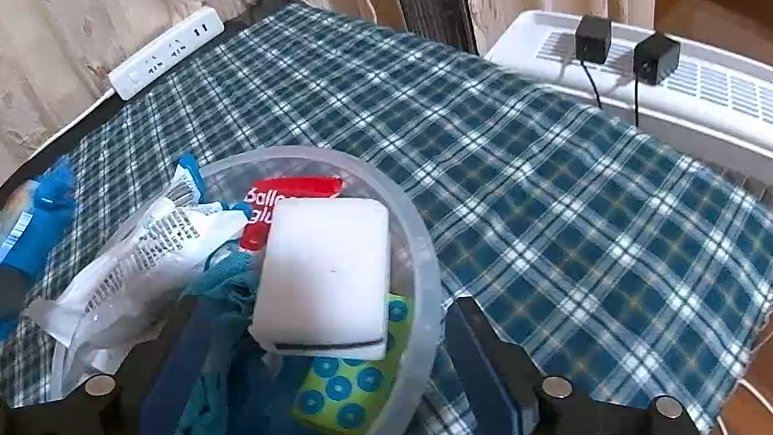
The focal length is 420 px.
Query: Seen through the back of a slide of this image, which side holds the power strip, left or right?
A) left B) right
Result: B
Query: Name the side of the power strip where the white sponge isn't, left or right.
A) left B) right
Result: A
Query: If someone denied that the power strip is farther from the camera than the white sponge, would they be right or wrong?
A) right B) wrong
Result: B
